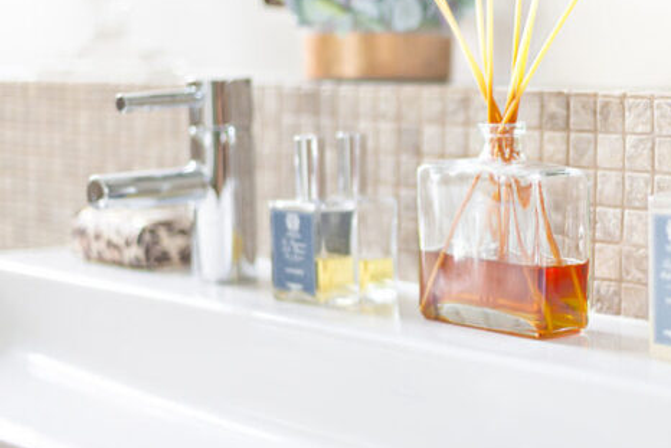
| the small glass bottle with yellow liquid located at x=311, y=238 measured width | 0.06 m |
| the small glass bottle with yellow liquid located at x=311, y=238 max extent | 0.12 m |
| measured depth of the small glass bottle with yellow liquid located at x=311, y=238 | 1.32 m |
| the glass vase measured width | 0.12 m |
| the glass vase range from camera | 1.22 m |
